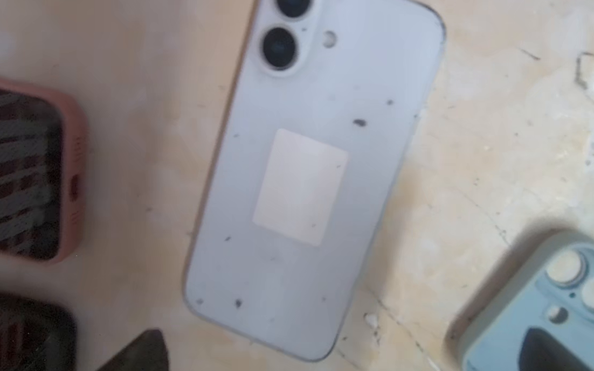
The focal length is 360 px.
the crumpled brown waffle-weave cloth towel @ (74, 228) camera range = can't see any crumpled brown waffle-weave cloth towel
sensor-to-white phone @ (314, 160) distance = 15.0 cm
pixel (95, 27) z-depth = 15.9 cm
